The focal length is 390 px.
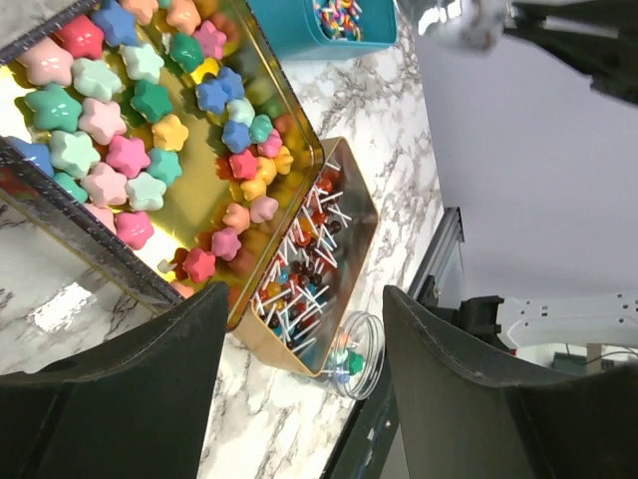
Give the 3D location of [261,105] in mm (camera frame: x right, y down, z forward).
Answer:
(-47, -110, 308)

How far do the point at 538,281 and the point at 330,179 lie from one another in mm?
695

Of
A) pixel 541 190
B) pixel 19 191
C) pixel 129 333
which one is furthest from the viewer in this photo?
pixel 541 190

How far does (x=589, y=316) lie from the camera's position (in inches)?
19.27

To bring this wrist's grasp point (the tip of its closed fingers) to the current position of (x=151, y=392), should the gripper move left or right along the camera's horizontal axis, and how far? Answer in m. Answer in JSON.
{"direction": "left", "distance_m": 0.029}

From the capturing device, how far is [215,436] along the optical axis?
300mm

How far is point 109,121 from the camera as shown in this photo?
205 mm

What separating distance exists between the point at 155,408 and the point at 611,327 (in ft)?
1.81

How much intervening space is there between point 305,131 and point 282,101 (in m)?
0.03

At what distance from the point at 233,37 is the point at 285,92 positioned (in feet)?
0.16

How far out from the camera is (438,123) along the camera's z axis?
768 millimetres

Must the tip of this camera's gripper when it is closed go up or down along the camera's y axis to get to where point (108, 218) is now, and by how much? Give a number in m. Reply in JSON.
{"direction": "up", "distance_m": 0.033}

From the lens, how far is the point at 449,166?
0.82m

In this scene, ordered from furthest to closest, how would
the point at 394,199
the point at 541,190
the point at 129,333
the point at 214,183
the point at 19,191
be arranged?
the point at 541,190 > the point at 394,199 > the point at 214,183 > the point at 19,191 > the point at 129,333

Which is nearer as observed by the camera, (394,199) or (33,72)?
(33,72)

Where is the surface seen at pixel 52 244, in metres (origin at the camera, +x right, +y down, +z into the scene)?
(-0.141, 0.000, 0.202)

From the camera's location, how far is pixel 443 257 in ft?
2.64

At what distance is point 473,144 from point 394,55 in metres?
0.28

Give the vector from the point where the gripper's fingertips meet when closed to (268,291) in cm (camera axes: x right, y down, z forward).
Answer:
(-3.8, 2.1, 17.7)

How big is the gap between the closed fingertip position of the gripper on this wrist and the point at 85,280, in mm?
143

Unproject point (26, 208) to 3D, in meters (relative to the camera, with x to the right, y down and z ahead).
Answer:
(-0.140, -0.017, 0.183)

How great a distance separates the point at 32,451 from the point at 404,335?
8.7 cm

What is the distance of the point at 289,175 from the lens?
0.33 metres

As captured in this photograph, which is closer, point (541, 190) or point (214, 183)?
point (214, 183)

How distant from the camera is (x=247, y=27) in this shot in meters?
0.26

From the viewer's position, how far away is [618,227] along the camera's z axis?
72.9cm
